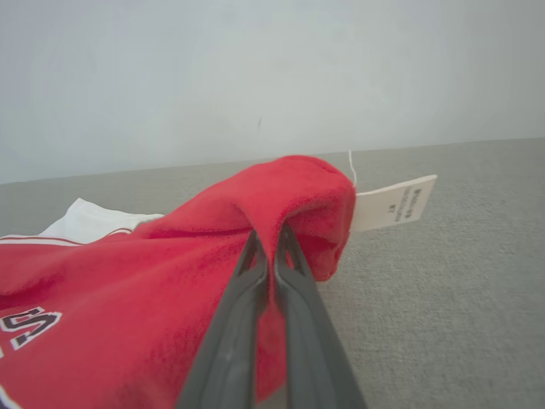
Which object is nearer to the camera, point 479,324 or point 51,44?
point 479,324

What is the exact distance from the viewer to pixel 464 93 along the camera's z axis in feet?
1.361

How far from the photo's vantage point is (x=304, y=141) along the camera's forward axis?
498 millimetres

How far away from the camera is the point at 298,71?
1.443 feet

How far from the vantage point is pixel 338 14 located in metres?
0.392

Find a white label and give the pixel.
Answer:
[395, 202]

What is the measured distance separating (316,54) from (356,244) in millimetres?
333

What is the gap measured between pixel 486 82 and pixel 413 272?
39.1 centimetres

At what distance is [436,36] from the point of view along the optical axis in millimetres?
384

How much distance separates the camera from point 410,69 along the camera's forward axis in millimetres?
412

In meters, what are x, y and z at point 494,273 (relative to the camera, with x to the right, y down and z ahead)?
(0.145, 0.045, 0.167)

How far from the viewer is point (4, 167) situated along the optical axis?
0.633 meters

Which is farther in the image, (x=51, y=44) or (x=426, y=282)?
(x=51, y=44)

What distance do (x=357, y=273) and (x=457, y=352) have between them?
0.233 ft

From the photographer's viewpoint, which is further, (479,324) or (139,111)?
(139,111)

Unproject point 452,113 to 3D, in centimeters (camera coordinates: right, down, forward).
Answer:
(28.8, -14.5, 43.3)

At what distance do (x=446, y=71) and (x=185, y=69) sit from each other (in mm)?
402

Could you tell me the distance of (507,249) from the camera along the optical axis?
18.0cm
